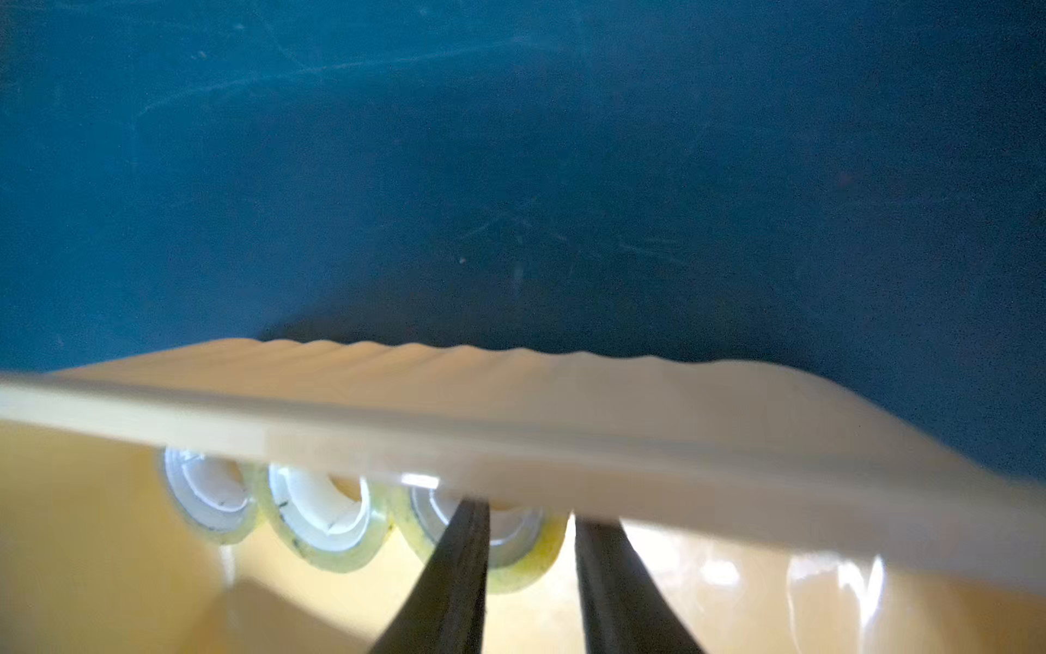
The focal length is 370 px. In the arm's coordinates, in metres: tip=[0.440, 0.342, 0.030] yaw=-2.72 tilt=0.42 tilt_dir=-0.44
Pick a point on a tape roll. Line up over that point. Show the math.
Tape roll: at (528, 532)
Spot straight below the gripper: (522, 526)
Error right in the picture ≈ 0.004 m
Error up in the picture ≈ 0.006 m
Picture right, in the arm's axes = (cos(yaw), sin(yaw)) = (cos(-2.72), sin(-2.72)) = (-0.912, -0.409)
Picture up, in the arm's axes = (-sin(yaw), cos(yaw)) = (0.409, -0.912)
Move = error right × picture right + error up × picture up = 0.004 × (-0.912, -0.409) + 0.006 × (0.409, -0.912) = (-0.001, -0.007) m
Target = tip + move = (0.440, 0.342) + (-0.001, -0.007) = (0.439, 0.335) m
Distance to move = √((-0.001)² + (-0.007)²) = 0.007 m
Lined up before moving (within 0.02 m)? 0.007 < 0.02, so yes
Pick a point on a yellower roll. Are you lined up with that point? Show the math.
Yellower roll: at (328, 516)
Spot straight below the gripper: (522, 526)
Error right in the picture ≈ -0.055 m
Error up in the picture ≈ -0.004 m
Picture right, in the arm's axes = (cos(yaw), sin(yaw)) = (cos(-2.72), sin(-2.72)) = (-0.912, -0.409)
Picture up, in the arm's axes = (-sin(yaw), cos(yaw)) = (0.409, -0.912)
Move = error right × picture right + error up × picture up = -0.055 × (-0.912, -0.409) + (-0.004) × (0.409, -0.912) = (0.049, 0.026) m
Target = tip + move = (0.440, 0.342) + (0.049, 0.026) = (0.489, 0.368) m
Distance to move = √(0.049² + 0.026²) = 0.055 m
Lined up (within 0.02 m)? 0.055 ≥ 0.02, so no
